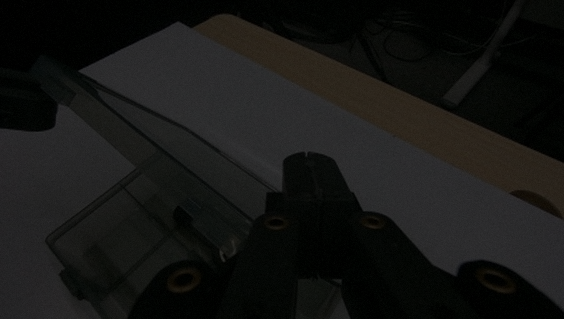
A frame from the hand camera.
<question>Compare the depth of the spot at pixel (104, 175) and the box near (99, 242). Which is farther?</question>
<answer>The spot at pixel (104, 175).</answer>
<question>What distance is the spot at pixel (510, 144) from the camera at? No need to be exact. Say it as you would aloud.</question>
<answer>Thirty-three centimetres.</answer>
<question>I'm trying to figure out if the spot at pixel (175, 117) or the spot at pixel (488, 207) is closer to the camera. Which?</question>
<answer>The spot at pixel (488, 207).</answer>
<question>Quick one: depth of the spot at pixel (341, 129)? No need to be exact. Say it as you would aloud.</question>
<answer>Thirty-three centimetres.</answer>
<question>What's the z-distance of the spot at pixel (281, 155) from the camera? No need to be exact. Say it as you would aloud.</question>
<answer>Thirty-one centimetres.</answer>
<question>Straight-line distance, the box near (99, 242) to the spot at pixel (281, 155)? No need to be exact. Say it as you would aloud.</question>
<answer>Nineteen centimetres.</answer>
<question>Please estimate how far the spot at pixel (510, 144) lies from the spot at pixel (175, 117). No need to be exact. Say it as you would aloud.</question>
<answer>Thirty-nine centimetres.</answer>
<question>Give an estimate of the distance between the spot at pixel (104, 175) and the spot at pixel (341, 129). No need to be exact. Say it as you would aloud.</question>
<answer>Twenty-six centimetres.</answer>
